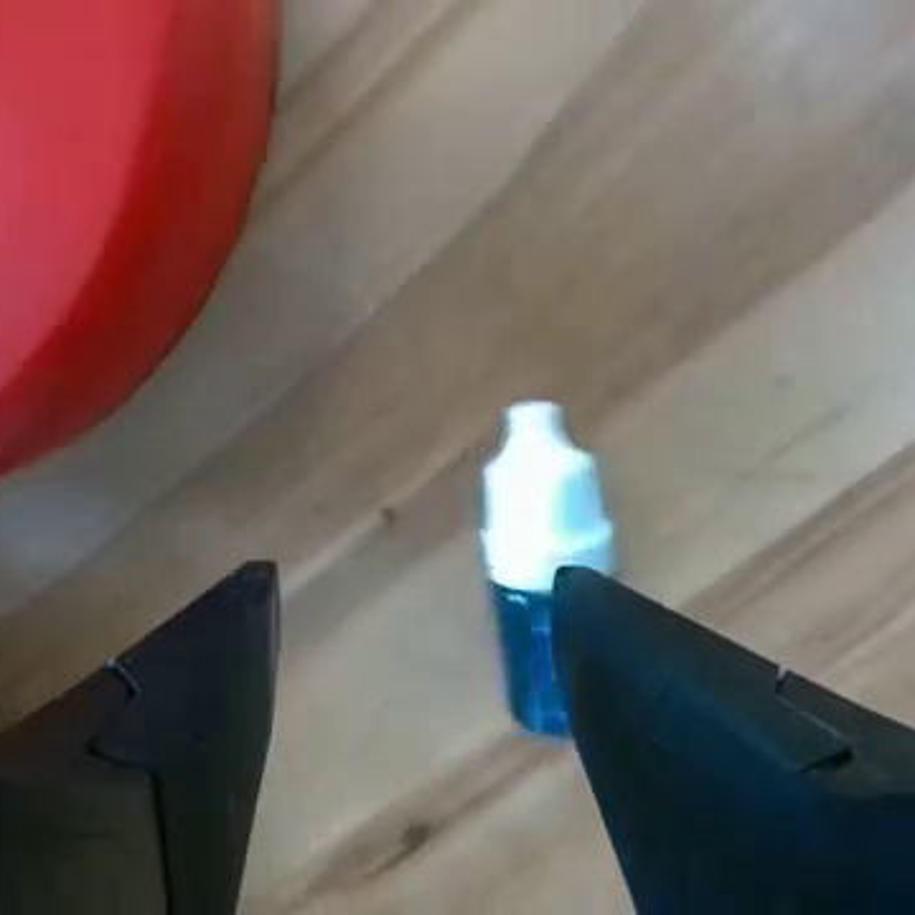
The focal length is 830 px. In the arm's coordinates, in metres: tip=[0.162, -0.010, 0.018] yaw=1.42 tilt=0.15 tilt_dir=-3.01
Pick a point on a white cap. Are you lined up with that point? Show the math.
White cap: pixel (535, 565)
Where the gripper would land: (422, 550)
Error right in the picture ≈ 0.017 m
Error up in the picture ≈ 0.000 m
Picture right, in the arm's axes = (cos(yaw), sin(yaw)) = (cos(1.42), sin(1.42)) = (0.150, 0.989)
Picture up, in the arm's axes = (-sin(yaw), cos(yaw)) = (-0.989, 0.150)
Move = error right × picture right + error up × picture up = 0.017 × (0.150, 0.989) + 0.000 × (-0.989, 0.150) = (0.003, 0.017) m
New position = tip + move = (0.162, -0.010) + (0.003, 0.017) = (0.165, 0.007) m
Length of the move = √(0.003² + 0.017²) = 0.017 m
Lined up (within 0.02 m)? 0.017 < 0.02, so yes
